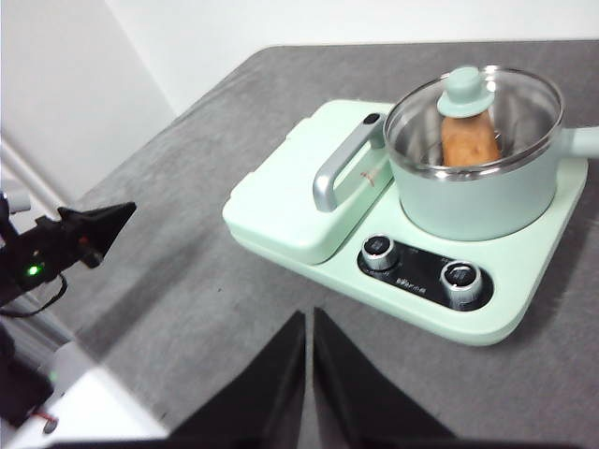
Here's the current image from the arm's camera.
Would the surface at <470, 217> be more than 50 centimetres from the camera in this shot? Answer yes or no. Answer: no
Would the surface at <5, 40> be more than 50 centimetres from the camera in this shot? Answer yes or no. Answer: yes
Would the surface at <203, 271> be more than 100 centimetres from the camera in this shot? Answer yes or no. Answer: no
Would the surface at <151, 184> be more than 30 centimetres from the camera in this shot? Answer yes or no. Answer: yes
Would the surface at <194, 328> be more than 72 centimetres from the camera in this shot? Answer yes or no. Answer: no
